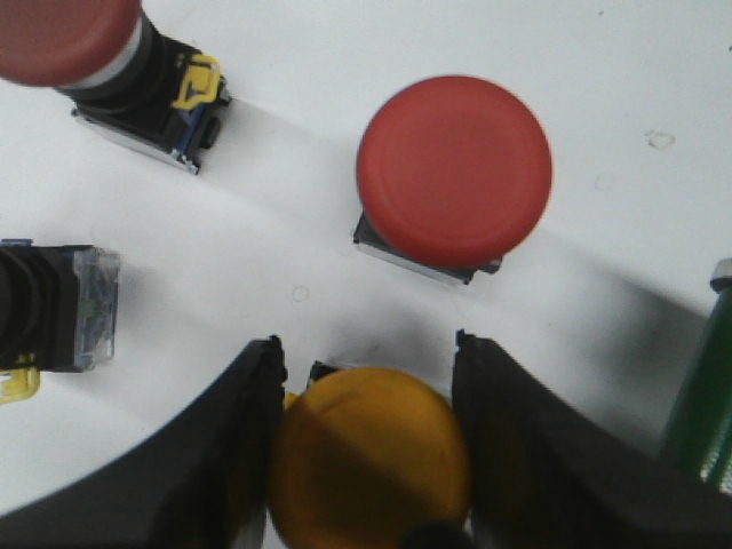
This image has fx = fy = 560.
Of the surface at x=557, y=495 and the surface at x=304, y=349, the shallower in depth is the surface at x=557, y=495.
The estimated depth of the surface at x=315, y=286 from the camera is 18.3cm.
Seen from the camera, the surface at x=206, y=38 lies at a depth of 19.4cm.
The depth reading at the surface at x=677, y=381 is 17.7cm.
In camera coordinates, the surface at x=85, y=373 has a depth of 18.0cm.
